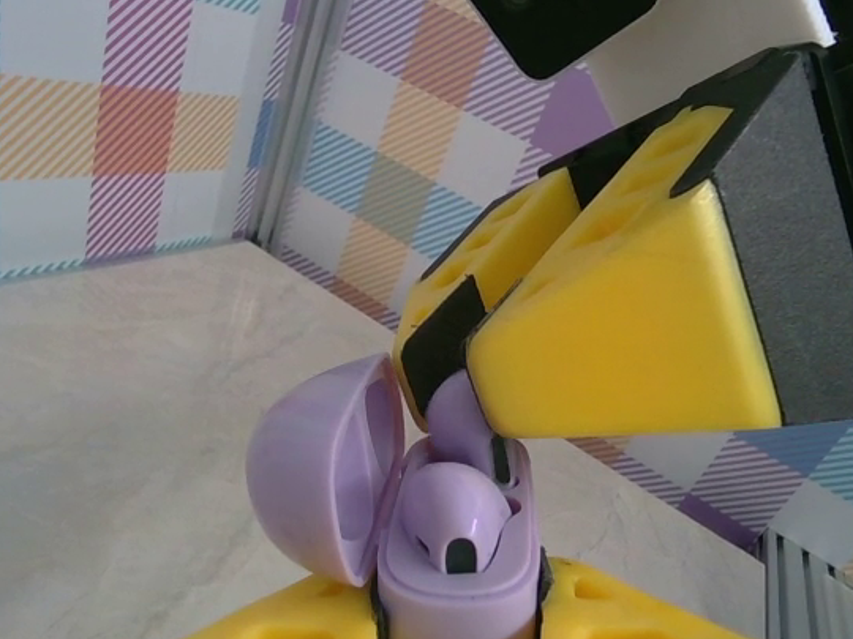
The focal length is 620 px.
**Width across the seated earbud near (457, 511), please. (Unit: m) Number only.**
0.013

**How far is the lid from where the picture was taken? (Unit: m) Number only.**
0.069

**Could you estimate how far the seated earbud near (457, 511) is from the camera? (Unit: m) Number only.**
0.071

